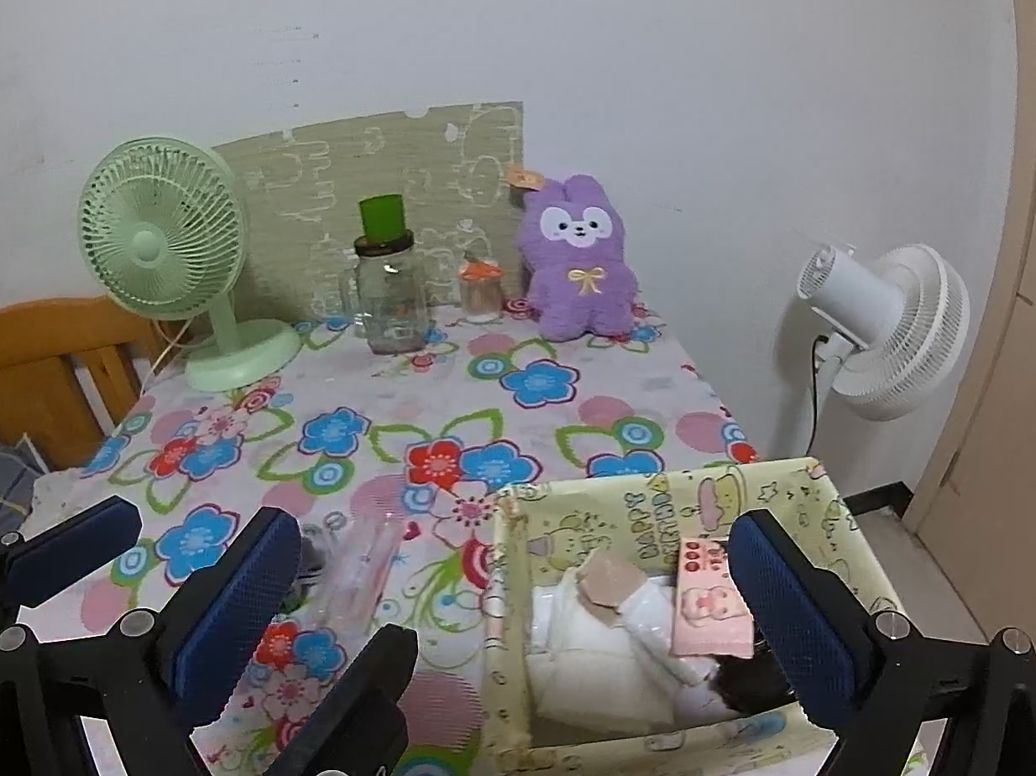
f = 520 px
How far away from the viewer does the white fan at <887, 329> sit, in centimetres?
61

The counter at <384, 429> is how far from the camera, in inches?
19

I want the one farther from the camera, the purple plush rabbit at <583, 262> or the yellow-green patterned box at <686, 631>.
purple plush rabbit

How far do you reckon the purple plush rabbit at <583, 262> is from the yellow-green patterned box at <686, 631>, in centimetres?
46

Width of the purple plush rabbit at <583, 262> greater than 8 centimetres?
Yes

